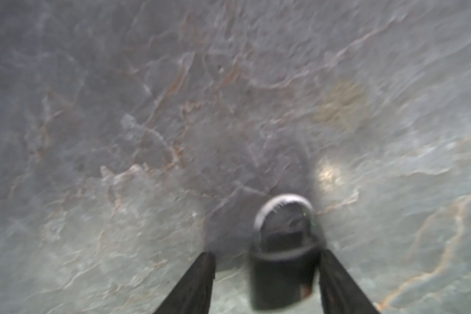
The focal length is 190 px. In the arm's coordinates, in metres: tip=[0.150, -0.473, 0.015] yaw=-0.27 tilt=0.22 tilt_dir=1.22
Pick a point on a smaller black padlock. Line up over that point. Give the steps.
Smaller black padlock: pixel (284, 253)
Spot straight below the gripper: (260, 265)
Gap right in the image ~ 0.011 m
Gap up in the image ~ 0.010 m
Image right, in the arm's axes = (cos(yaw), sin(yaw)) = (cos(-0.27), sin(-0.27)) = (0.964, -0.267)
Image up, in the arm's axes = (-sin(yaw), cos(yaw)) = (0.267, 0.964)
Move = gap right * image right + gap up * image up = 0.011 * (0.964, -0.267) + 0.010 * (0.267, 0.964) = (0.013, 0.007) m
Goal = tip + move = (0.150, -0.473) + (0.013, 0.007) = (0.163, -0.466) m
Length of the move = sqrt(0.013**2 + 0.007**2) = 0.015 m
Lined up before moving (within 0.02 m)? 0.015 < 0.02, so yes
